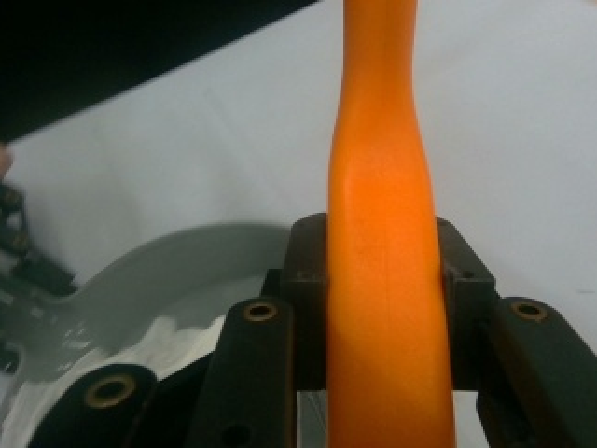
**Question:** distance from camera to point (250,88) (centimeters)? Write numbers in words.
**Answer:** Thirty-four centimetres.

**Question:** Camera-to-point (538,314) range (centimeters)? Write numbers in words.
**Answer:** Seven centimetres.

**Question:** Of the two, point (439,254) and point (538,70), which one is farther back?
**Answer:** Point (538,70).

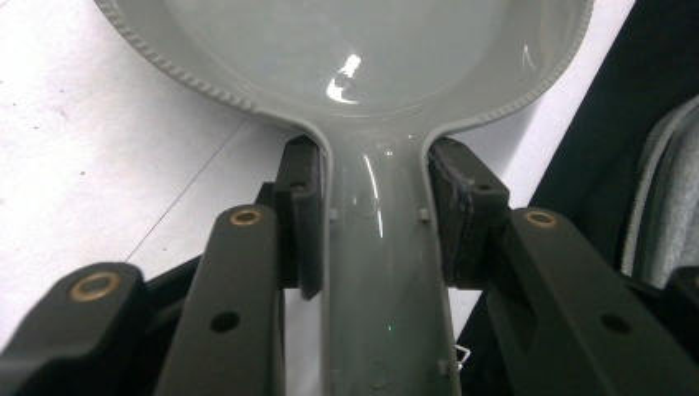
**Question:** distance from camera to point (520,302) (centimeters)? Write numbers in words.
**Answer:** Seven centimetres.

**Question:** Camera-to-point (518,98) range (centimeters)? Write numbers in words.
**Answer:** Eleven centimetres.

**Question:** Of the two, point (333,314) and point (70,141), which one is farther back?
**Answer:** Point (70,141).

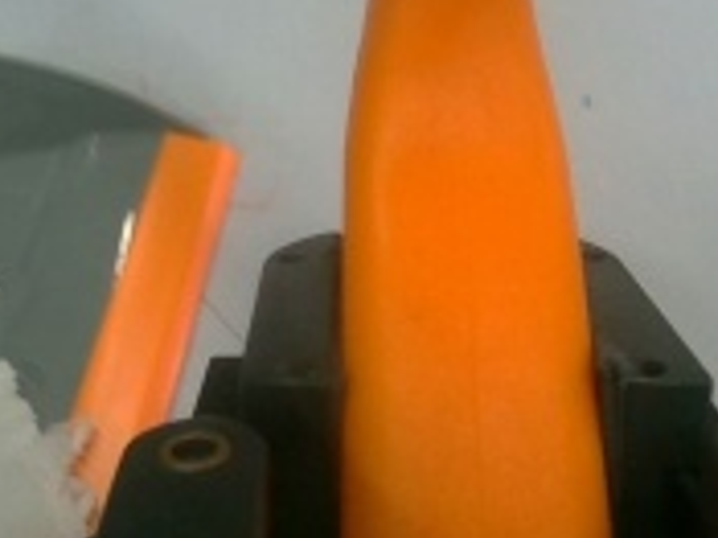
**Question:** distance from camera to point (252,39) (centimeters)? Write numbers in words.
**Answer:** Twenty-one centimetres.

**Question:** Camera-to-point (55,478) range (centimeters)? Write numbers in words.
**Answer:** Seventeen centimetres.

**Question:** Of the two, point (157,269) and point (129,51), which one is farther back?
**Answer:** Point (129,51).

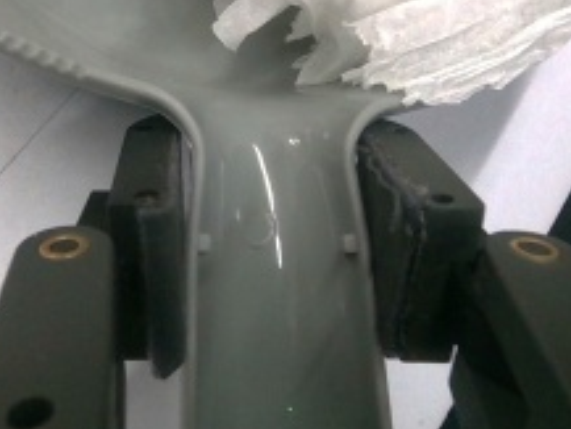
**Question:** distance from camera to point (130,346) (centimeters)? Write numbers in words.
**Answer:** Eight centimetres.

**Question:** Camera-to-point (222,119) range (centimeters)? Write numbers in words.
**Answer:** Ten centimetres.

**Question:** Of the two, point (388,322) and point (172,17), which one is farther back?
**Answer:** Point (172,17).

